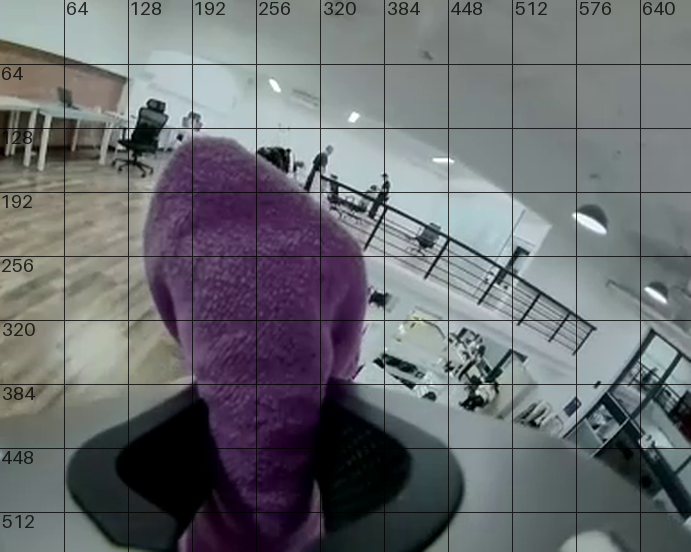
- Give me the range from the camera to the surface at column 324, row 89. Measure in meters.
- 3.55 m
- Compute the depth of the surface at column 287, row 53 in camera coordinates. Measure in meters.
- 3.18 m
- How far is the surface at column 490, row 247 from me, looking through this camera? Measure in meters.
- 6.08 m
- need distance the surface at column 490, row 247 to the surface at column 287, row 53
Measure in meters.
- 5.63 m
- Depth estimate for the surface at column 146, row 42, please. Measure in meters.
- 2.66 m
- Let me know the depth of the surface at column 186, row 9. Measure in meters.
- 2.57 m
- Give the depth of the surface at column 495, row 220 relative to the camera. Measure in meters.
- 6.23 m
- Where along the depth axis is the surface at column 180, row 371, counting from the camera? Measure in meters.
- 1.18 m
